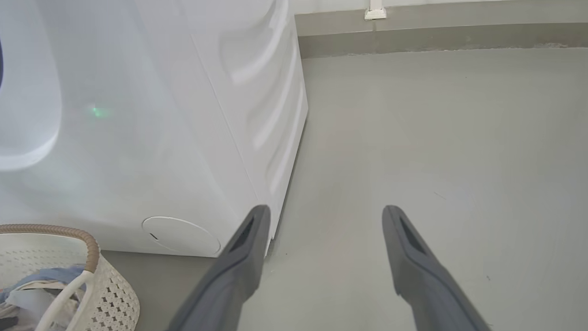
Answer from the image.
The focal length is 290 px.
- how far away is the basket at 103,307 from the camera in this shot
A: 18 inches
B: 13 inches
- B
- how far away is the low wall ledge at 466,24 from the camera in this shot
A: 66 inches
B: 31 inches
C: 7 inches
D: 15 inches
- B
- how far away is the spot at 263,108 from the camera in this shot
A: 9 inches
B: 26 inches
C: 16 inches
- C
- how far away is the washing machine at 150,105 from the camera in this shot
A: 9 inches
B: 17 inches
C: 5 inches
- A
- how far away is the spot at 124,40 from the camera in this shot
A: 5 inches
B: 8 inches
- B
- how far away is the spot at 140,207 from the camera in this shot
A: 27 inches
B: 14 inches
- B
